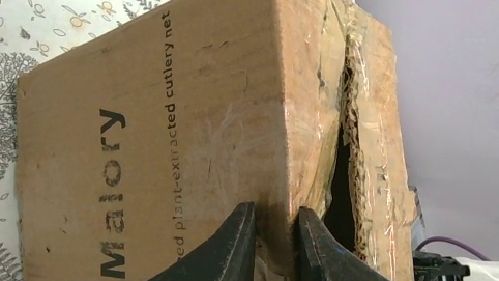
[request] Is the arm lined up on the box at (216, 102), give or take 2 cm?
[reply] No.
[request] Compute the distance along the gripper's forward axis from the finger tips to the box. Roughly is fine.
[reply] Approximately 3 cm.
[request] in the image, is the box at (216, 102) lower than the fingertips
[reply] No.
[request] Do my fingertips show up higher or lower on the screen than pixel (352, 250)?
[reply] Higher.
